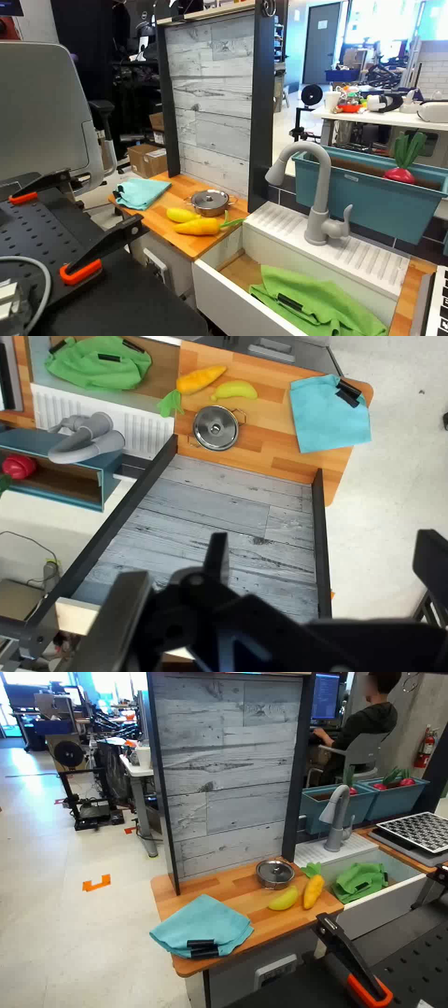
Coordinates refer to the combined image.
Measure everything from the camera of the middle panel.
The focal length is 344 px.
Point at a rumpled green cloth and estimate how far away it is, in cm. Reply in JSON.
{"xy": [100, 366], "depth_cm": 77.6}
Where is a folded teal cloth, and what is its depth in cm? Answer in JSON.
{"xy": [327, 419], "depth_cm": 70.8}
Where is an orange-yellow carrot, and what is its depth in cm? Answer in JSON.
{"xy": [200, 379], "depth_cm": 68.6}
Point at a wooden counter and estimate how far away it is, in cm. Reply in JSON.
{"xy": [269, 425], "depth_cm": 74.9}
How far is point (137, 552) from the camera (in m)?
0.516
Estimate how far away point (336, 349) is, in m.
1.156
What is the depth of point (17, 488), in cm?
70.4
